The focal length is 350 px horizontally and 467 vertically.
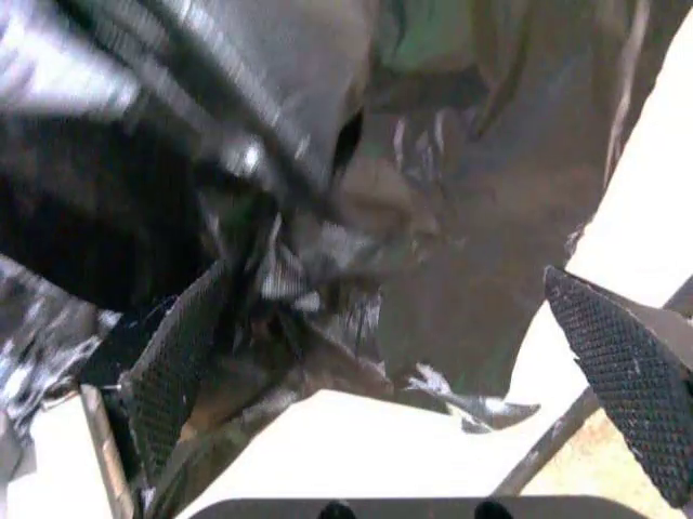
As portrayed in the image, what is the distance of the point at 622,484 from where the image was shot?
0.48 meters

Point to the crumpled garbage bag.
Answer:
[325, 248]

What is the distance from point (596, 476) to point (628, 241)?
321mm

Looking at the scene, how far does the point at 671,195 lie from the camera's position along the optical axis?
1.061 ft

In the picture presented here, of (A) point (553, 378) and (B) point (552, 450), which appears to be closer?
(A) point (553, 378)

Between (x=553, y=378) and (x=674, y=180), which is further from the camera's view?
(x=553, y=378)

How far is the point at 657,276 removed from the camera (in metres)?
0.39

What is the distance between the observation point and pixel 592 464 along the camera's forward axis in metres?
0.52

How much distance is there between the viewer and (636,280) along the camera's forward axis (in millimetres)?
383

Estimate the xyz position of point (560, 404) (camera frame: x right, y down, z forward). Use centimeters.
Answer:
(32.0, 15.8, 50.2)

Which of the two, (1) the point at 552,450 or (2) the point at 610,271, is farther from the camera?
(1) the point at 552,450

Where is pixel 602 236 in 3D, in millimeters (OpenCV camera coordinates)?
(254, -17, 334)

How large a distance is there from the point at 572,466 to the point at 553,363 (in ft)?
0.69

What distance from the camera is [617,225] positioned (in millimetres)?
330

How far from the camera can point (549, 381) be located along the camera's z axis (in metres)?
0.46

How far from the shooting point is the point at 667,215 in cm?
33.8

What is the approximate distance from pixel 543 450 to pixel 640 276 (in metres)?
0.29

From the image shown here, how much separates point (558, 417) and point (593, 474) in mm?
82
